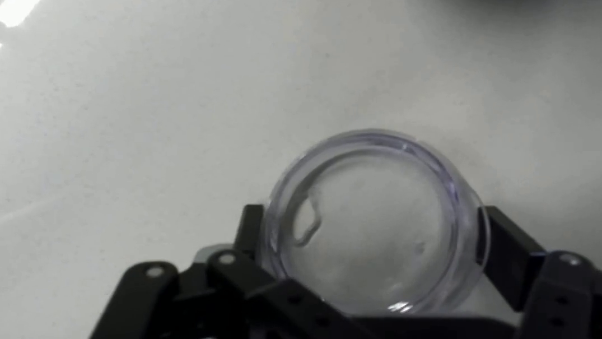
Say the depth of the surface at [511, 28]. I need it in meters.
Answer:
0.156 metres
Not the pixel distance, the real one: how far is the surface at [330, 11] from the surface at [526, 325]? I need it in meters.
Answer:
0.116 metres
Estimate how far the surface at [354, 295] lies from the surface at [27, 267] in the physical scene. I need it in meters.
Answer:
0.127 metres
